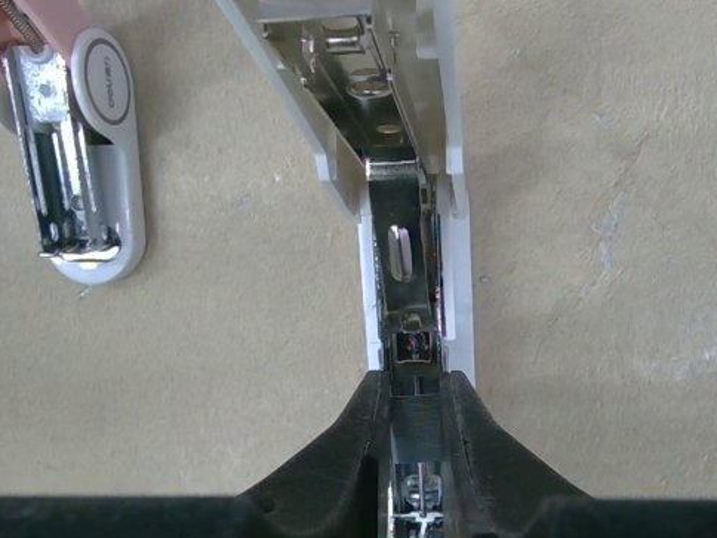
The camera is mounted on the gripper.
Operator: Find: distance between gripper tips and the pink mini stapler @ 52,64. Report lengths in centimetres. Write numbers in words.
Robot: Twelve centimetres
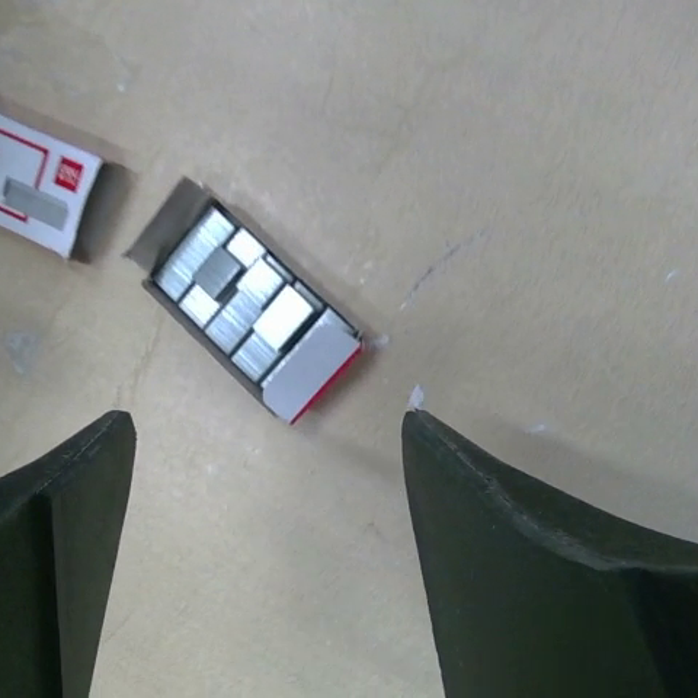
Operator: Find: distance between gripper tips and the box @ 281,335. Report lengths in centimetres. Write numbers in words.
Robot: Six centimetres
